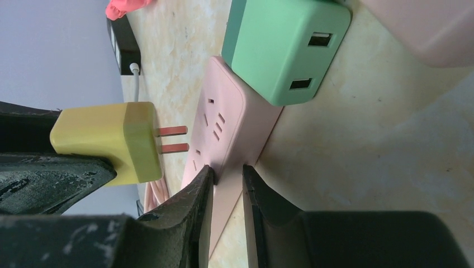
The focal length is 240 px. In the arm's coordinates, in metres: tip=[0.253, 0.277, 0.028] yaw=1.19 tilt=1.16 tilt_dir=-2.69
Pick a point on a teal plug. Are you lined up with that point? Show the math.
Teal plug: at (285, 33)
Going straight down, the gripper lands at: (230, 168)
Gap right in the image ≈ 0.056 m
Gap up in the image ≈ 0.068 m
Image right, in the arm's axes = (cos(yaw), sin(yaw)) = (cos(1.19), sin(1.19)) = (0.372, 0.928)
Image up, in the arm's axes = (-sin(yaw), cos(yaw)) = (-0.928, 0.372)
Move = gap right × image right + gap up × image up = 0.056 × (0.372, 0.928) + 0.068 × (-0.928, 0.372) = (-0.042, 0.077) m
Target = tip + move = (0.253, 0.277) + (-0.042, 0.077) = (0.211, 0.354) m
Distance to move = √((-0.042)² + 0.077²) = 0.088 m
Lined up (within 0.02 m)? 0.088 ≥ 0.02, so no
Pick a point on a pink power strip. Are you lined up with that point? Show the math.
Pink power strip: at (236, 119)
Going straight down, the gripper lands at: (230, 168)
Gap right in the image ≈ 0.024 m
Gap up in the image ≈ 0.033 m
Image right, in the arm's axes = (cos(yaw), sin(yaw)) = (cos(1.19), sin(1.19)) = (0.372, 0.928)
Image up, in the arm's axes = (-sin(yaw), cos(yaw)) = (-0.928, 0.372)
Move = gap right × image right + gap up × image up = 0.024 × (0.372, 0.928) + 0.033 × (-0.928, 0.372) = (-0.022, 0.035) m
Target = tip + move = (0.253, 0.277) + (-0.022, 0.035) = (0.231, 0.312) m
Distance to move = √((-0.022)² + 0.035²) = 0.041 m
Lined up (within 0.02 m)? 0.041 ≥ 0.02, so no
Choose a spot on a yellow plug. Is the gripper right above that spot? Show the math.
Yellow plug: at (112, 131)
Going straight down, the gripper lands at: (230, 168)
Gap right in the image ≈ 0.003 m
Gap up in the image ≈ 0.029 m
Image right, in the arm's axes = (cos(yaw), sin(yaw)) = (cos(1.19), sin(1.19)) = (0.372, 0.928)
Image up, in the arm's axes = (-sin(yaw), cos(yaw)) = (-0.928, 0.372)
Move = gap right × image right + gap up × image up = 0.003 × (0.372, 0.928) + 0.029 × (-0.928, 0.372) = (-0.026, 0.014) m
Target = tip + move = (0.253, 0.277) + (-0.026, 0.014) = (0.227, 0.291) m
Distance to move = √((-0.026)² + 0.014²) = 0.030 m
Lined up (within 0.02 m)? 0.030 ≥ 0.02, so no
